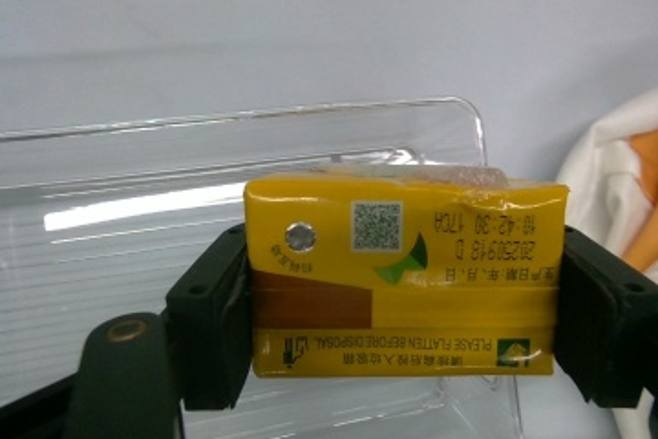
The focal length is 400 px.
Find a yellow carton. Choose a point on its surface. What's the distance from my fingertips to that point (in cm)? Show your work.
Where the fingertips would meet: pixel (392, 246), depth: about 11.4 cm
Yellow carton: pixel (404, 253), depth: about 7.9 cm
Forward = object depth - fingertip depth = 7.9 - 11.4 = -3.5 cm
Right of the fingertips: about 0.0 cm
Down from the fingertips: about -0.1 cm
Straight-line distance = sqrt(forward^2 + right^2 + down^2) = sqrt((-3.5)^2 + 0.0^2 + (-0.1)^2) = 3.5 cm
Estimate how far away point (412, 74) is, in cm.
23.0
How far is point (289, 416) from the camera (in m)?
0.215
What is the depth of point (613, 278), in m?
0.072
